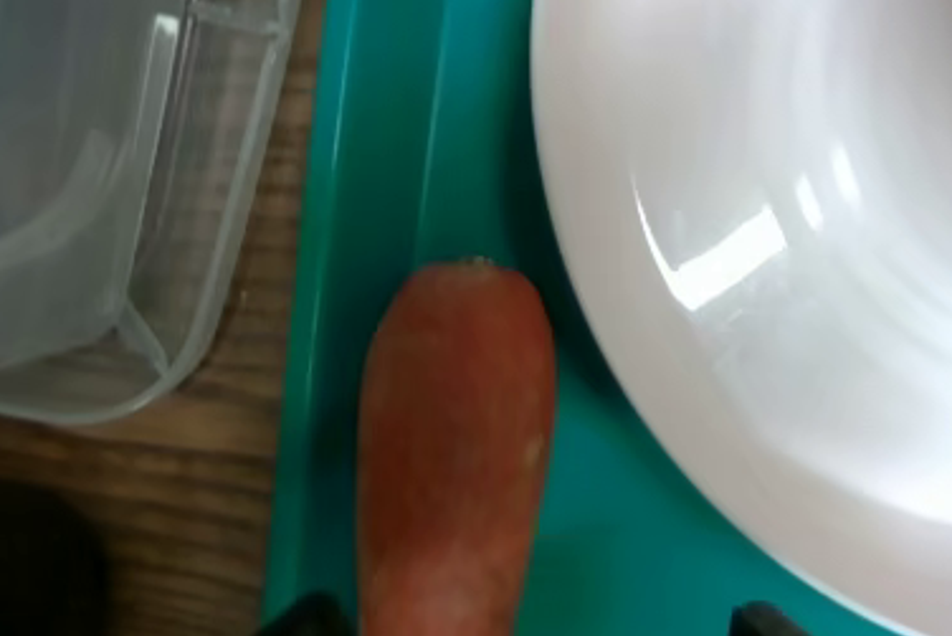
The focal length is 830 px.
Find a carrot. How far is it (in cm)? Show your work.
Location: (457, 396)
Opposite edges: (357, 526), (532, 534)
Size in the image = √((532 − 357)² + (534 − 526)²) = 175 px
True size ≈ 2.6 cm
Distance = focal length × true size / size in the image = 830 × 2.6 / 175 = 12.3 cm
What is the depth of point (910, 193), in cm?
13.6
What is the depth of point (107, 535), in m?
0.15
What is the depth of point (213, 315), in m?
0.14
